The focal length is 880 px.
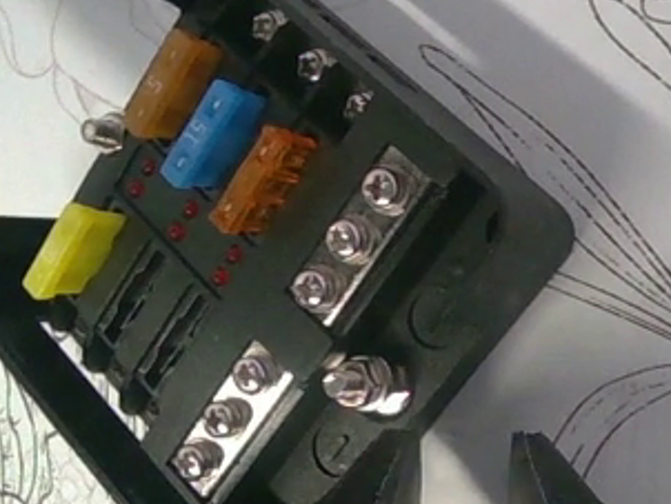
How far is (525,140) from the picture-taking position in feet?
0.501

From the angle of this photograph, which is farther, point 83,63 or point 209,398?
point 83,63

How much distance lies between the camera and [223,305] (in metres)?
0.154

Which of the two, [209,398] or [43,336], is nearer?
[209,398]

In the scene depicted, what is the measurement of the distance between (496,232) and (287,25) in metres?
0.056

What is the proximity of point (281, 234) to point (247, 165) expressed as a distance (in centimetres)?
1.3

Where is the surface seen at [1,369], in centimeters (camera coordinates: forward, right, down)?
(22.3, -8.0, 2.9)

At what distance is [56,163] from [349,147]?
0.323 ft

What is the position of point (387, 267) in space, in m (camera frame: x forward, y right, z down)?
(0.139, 0.008, 0.003)

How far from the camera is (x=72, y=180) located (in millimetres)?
212

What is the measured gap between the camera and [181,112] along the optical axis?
0.514 ft

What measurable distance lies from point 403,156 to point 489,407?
0.049 m

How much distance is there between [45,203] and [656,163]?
14.2 cm

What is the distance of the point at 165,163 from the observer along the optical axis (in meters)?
0.151

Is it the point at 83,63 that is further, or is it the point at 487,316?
the point at 83,63

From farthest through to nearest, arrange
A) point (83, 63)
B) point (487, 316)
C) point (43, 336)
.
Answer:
1. point (83, 63)
2. point (43, 336)
3. point (487, 316)

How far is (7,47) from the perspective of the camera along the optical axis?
226 millimetres

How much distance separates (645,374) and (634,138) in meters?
0.039

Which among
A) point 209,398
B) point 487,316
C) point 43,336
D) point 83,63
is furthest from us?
point 83,63

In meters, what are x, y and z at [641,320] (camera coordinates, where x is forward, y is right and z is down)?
(0.140, 0.051, 0.011)

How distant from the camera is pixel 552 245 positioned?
0.447 ft

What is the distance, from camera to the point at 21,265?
0.186 m

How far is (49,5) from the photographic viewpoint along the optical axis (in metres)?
0.218
